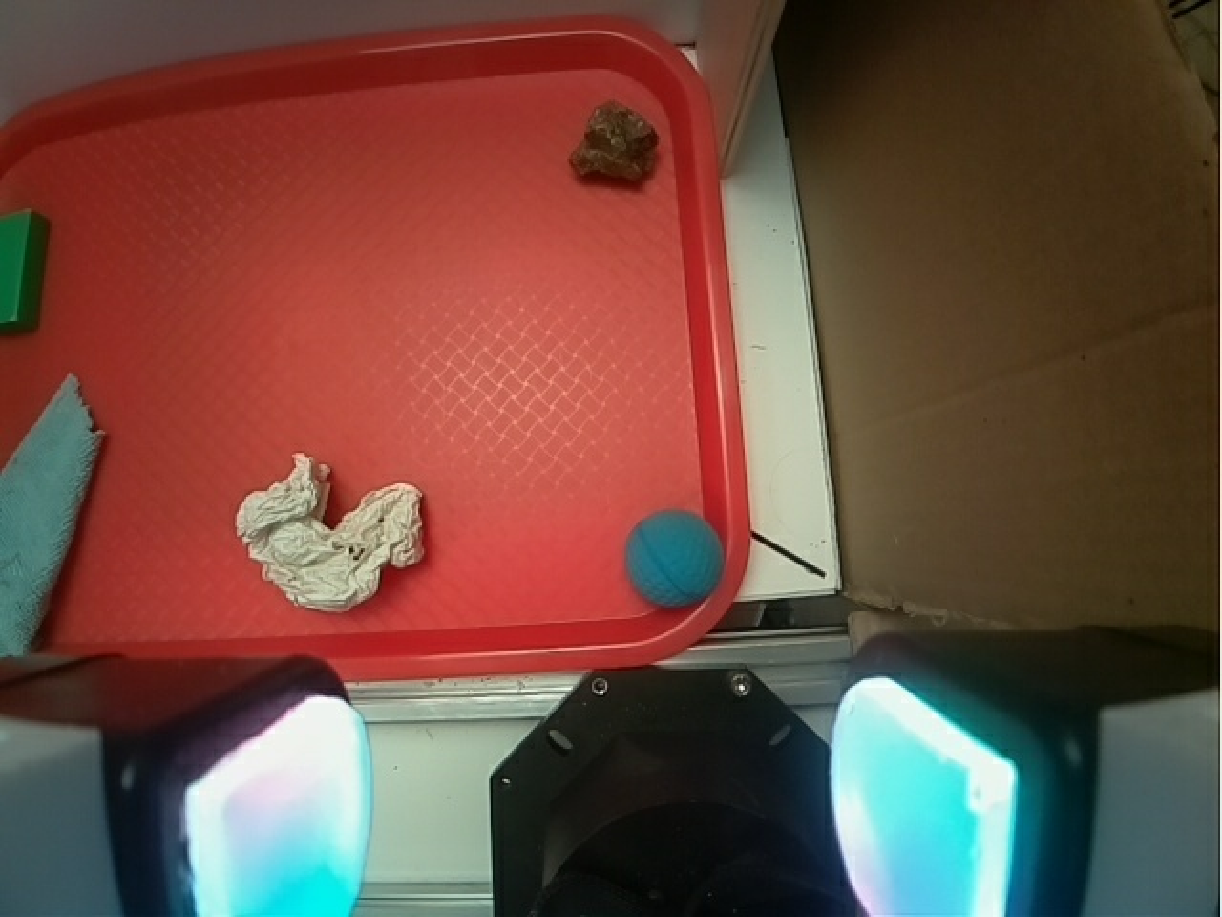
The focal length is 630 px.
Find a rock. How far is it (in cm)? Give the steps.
Pixel: (615, 142)
Endpoints: (584, 132), (654, 167)
Size in pixels = √((654 − 584)² + (167 − 132)²) = 78 px
Real size ≈ 3.7 cm
Depth = focal length × real size / size in pixels = 630 × 3.7 / 78 = 29.9 cm
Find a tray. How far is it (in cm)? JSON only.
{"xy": [699, 342], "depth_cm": 29.1}
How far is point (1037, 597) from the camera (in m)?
0.167
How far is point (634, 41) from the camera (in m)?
0.300
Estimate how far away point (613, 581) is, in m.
0.286
